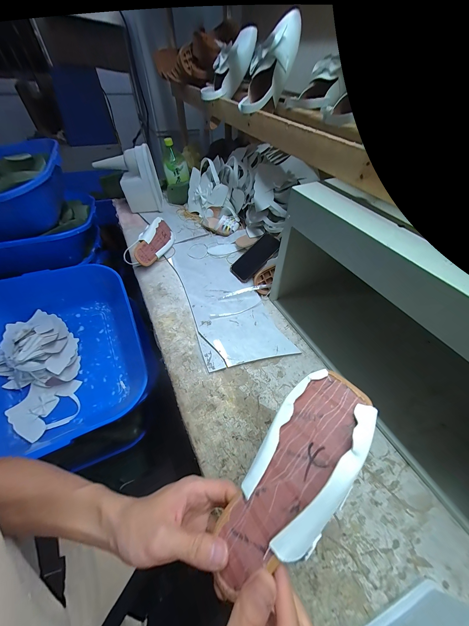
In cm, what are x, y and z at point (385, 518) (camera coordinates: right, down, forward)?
(21.7, 29.6, 31.0)

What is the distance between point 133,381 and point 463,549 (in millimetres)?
827

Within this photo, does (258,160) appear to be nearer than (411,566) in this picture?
No

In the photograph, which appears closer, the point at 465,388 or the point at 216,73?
the point at 465,388

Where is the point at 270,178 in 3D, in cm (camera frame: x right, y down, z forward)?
(10.2, -38.1, 60.9)

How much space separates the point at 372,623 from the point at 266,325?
1.396 feet

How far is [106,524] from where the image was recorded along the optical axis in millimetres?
224

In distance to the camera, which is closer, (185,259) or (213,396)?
(213,396)

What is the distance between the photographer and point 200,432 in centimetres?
37.1

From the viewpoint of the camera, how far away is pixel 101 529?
0.224m

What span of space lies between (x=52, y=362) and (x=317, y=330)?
844 millimetres

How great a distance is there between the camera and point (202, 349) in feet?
1.530

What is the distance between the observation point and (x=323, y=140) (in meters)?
0.337

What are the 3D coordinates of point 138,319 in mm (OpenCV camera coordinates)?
(-401, 29, 904)

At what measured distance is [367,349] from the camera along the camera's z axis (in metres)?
0.528

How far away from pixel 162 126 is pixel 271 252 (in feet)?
3.058

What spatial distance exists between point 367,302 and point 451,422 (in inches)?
10.80

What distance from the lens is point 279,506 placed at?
0.192 metres

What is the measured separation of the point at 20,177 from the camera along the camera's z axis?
0.628m

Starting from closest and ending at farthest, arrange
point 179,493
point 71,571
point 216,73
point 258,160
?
point 179,493 < point 71,571 < point 216,73 < point 258,160

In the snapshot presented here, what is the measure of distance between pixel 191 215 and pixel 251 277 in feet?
1.286

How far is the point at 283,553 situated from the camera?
0.574 feet

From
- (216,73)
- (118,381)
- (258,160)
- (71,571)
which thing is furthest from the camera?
(118,381)
